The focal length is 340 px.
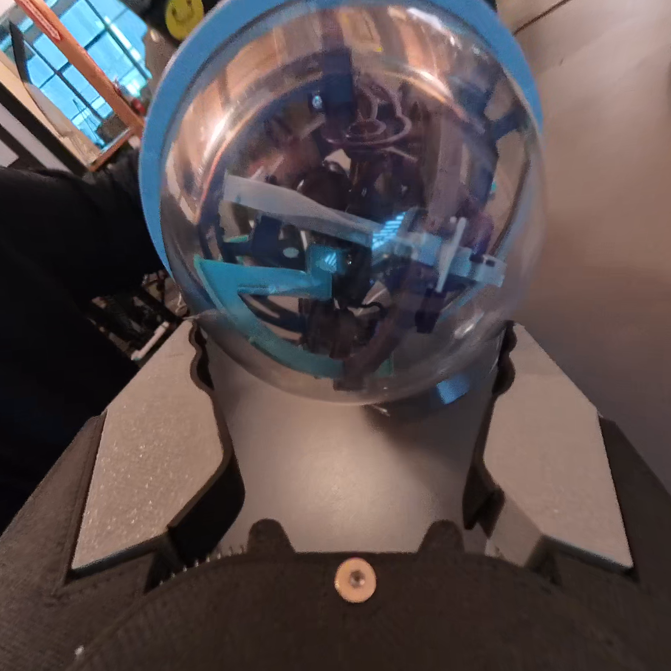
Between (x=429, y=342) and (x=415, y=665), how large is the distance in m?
0.083

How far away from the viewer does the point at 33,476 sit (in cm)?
29.3

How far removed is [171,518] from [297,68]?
112 mm

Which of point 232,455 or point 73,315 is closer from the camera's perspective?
point 232,455

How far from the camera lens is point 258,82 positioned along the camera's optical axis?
0.097 metres

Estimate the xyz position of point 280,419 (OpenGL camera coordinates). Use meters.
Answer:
(-0.040, -0.063, -0.252)

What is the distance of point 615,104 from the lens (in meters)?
0.278

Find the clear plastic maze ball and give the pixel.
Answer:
(343, 184)

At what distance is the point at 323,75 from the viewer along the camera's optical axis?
0.312 ft

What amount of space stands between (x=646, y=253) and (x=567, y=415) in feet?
0.569

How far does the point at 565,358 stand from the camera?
0.174 metres

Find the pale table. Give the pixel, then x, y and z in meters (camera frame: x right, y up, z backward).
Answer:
[630, 246], at (0.175, 0.052, -0.194)

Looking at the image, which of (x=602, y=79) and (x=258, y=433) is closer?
(x=258, y=433)

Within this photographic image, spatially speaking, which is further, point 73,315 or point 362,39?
point 73,315

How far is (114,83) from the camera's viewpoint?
4724mm

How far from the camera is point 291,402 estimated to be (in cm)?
25.8

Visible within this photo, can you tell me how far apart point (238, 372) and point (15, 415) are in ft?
0.565

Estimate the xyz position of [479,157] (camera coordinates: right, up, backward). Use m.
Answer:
(0.041, 0.050, -0.096)

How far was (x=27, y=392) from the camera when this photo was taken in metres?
0.293
